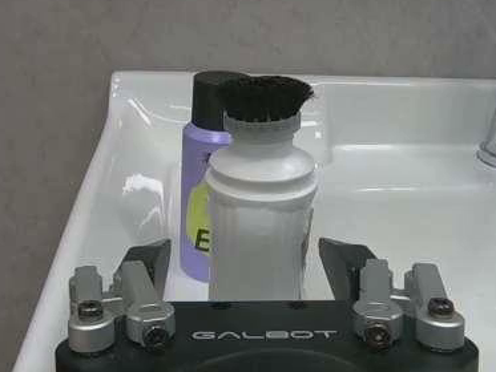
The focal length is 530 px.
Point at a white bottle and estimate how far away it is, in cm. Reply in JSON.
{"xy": [261, 178], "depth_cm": 17.2}
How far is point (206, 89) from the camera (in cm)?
27.9
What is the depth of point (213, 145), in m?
0.282
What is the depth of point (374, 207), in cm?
45.8
